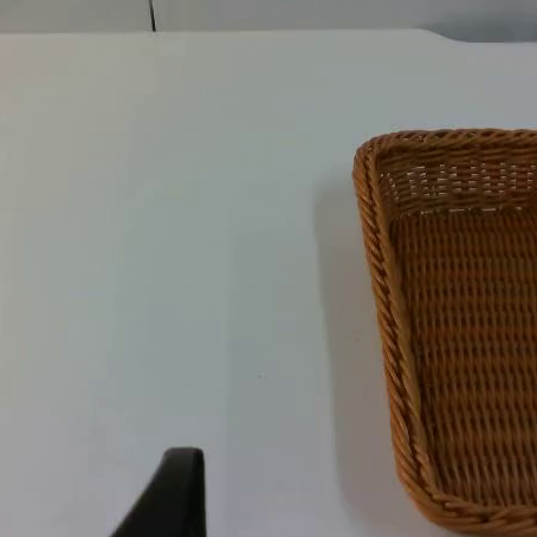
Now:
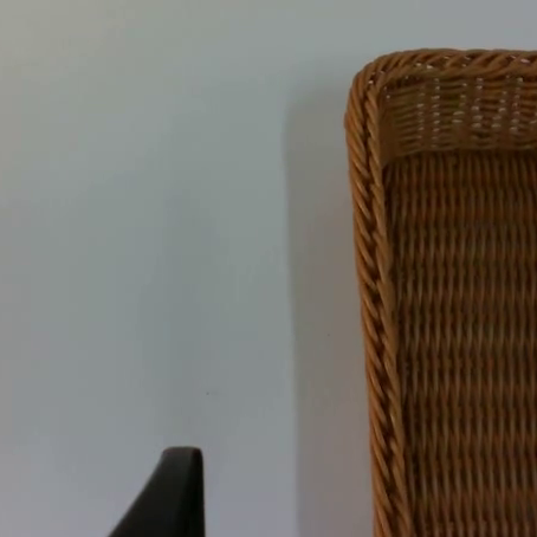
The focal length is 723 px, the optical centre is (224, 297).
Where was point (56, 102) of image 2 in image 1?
[144, 197]
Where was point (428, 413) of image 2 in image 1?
[439, 379]
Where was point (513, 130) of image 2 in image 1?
[488, 192]
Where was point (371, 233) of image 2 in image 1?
[376, 234]
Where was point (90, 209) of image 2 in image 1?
[168, 259]
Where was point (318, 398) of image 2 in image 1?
[348, 374]
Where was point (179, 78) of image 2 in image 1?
[233, 180]
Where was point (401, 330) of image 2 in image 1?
[412, 325]
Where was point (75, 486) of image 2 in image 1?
[154, 435]
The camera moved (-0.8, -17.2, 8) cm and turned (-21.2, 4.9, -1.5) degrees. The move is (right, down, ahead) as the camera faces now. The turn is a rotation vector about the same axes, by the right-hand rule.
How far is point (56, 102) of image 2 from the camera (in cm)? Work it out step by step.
Match in image 1: (144, 197)
Lens distortion: small
Without the rotation = (144, 197) rotated by (21.2, -4.9, 1.5) degrees = (72, -112)
Shift in y = -112 − 102 = -214 px
Pixels from centre = -112 − 297 = -409 px
Depth = (focal length × move down − pixels from centre × move ahead) ÷ shift = (723 × (-17.2) − (-409) × 8) ÷ (-214) = (-12435.6 − (-3272)) ÷ (-214) = -9163.6 ÷ (-214) = 42.8 cm
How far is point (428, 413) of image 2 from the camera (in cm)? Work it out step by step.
Match in image 1: (439, 379)
Lens distortion: small
Without the rotation = (439, 379) rotated by (21.2, -4.9, 1.5) degrees = (379, 113)
Shift in y = 113 − 413 = -300 px
Pixels from centre = 113 − 297 = -184 px
Depth = (focal length × move down − pixels from centre × move ahead) ÷ shift = (723 × (-17.2) − (-184) × 8) ÷ (-300) = (-12435.6 − (-1472)) ÷ (-300) = -10963.6 ÷ (-300) = 36.5 cm
